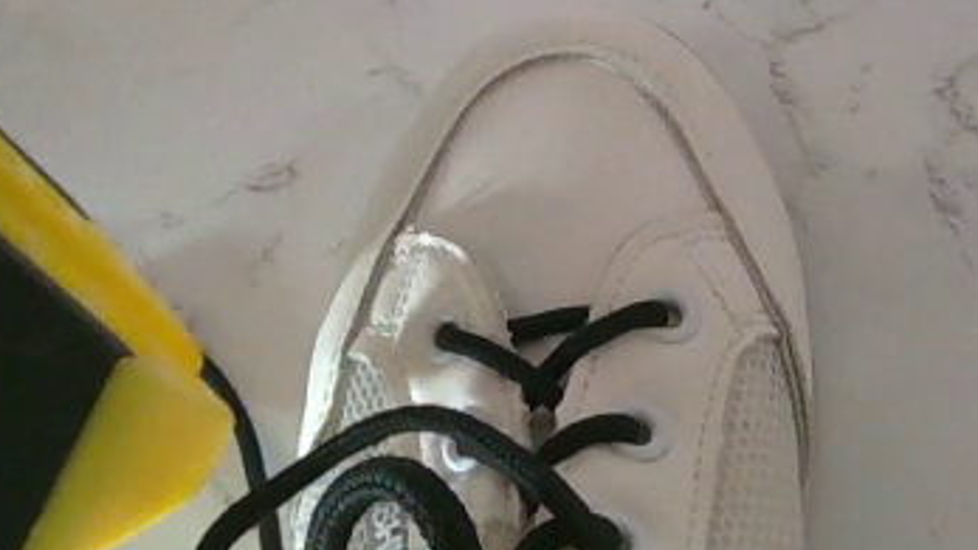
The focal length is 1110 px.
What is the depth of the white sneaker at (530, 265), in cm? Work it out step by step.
Actual size ≈ 8.4 cm
Endpoints: (378, 187), (807, 409)
Size in the image = √((807 - 378)² + (409 - 187)²) = 483 px
Distance from the camera = focal length · actual size / size in the image = 1110 · 8.4 / 483 = 19.3 cm
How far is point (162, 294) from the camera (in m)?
0.258
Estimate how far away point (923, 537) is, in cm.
18.7
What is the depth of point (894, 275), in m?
0.211
